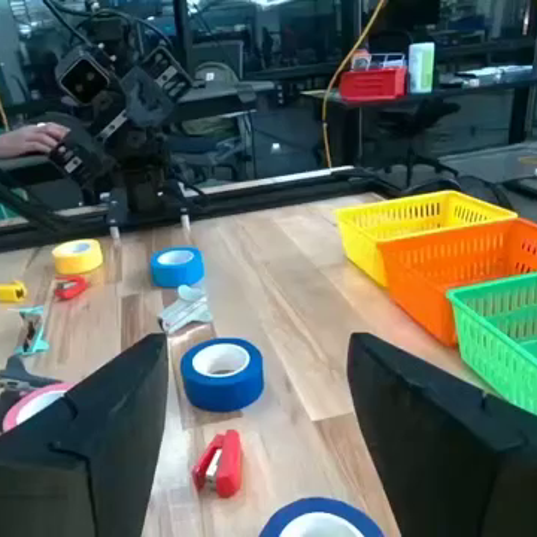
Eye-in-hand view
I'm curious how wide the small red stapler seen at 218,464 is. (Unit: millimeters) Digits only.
27
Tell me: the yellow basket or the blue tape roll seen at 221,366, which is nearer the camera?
blue tape roll
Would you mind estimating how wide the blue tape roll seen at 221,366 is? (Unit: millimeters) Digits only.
59
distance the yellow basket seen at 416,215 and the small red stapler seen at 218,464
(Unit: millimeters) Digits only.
414
